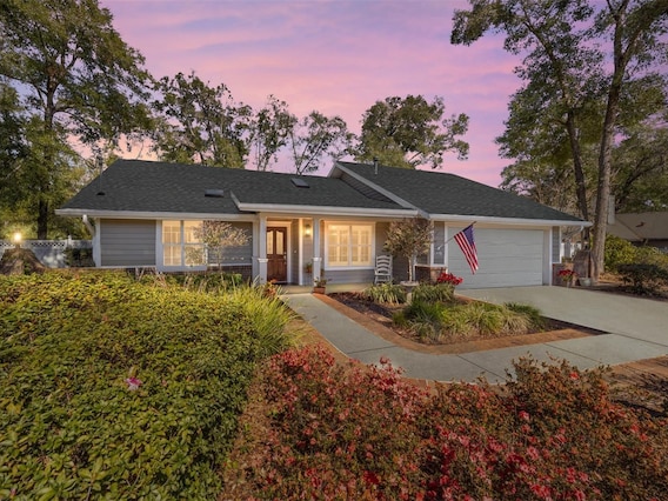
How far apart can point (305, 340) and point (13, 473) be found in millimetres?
4357

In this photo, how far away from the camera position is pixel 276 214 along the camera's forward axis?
1029cm

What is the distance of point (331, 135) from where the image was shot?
27.7m

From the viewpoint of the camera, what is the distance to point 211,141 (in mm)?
23508

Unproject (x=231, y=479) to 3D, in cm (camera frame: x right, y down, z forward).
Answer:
(-80, 176, 234)

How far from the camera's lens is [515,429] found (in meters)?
2.98

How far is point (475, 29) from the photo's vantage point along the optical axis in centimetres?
1500

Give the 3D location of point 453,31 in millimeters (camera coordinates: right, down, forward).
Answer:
(5822, -10805, 15546)

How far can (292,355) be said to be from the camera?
3.81m

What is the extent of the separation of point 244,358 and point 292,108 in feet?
87.4

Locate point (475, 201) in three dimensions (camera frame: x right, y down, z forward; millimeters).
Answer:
(5647, -1964, 12737)

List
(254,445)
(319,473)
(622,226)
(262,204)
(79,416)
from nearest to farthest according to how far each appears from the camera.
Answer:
(79,416)
(319,473)
(254,445)
(262,204)
(622,226)

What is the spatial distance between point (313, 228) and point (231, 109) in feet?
60.8

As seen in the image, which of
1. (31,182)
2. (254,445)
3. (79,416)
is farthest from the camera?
(31,182)

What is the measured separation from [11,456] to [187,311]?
2125mm

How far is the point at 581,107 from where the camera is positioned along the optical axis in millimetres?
15159

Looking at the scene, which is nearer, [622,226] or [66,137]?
[66,137]

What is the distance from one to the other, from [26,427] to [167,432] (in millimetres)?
636

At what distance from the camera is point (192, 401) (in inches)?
73.6

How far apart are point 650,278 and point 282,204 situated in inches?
485

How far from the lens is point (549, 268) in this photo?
12.8 m

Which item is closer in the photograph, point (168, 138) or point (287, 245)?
point (287, 245)

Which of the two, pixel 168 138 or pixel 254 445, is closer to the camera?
pixel 254 445
